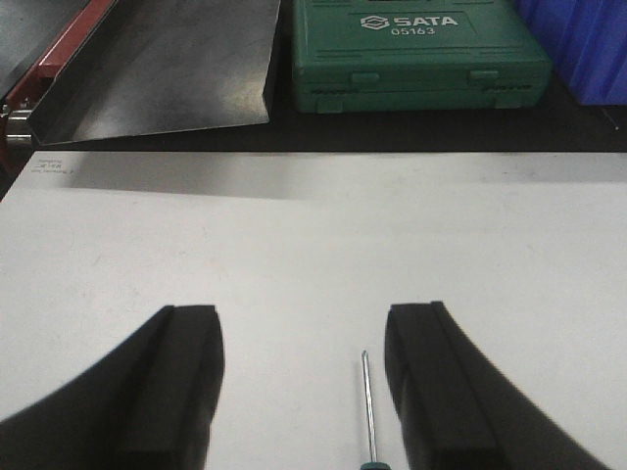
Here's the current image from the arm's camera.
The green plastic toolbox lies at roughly 656 millimeters from the camera.
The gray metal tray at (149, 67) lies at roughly 748 millimeters from the camera.
